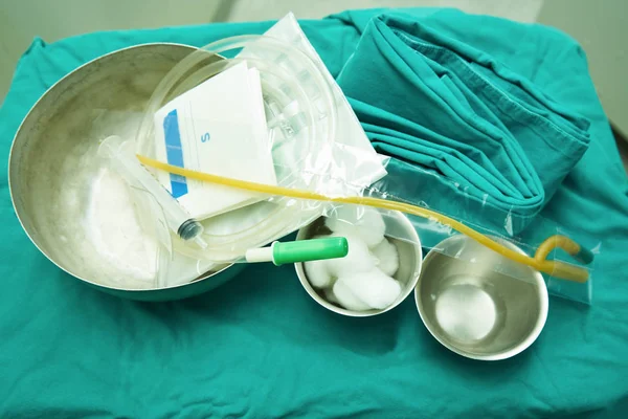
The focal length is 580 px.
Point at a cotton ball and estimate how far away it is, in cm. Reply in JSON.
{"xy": [372, 288], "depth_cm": 45.5}
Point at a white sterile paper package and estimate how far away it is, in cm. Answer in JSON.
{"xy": [216, 141], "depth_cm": 48.7}
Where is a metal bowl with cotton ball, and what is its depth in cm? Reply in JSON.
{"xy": [363, 263], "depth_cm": 46.3}
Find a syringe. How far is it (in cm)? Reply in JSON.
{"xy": [152, 186], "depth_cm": 48.5}
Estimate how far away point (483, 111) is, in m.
0.508
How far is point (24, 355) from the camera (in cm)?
47.9
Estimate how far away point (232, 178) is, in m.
0.472
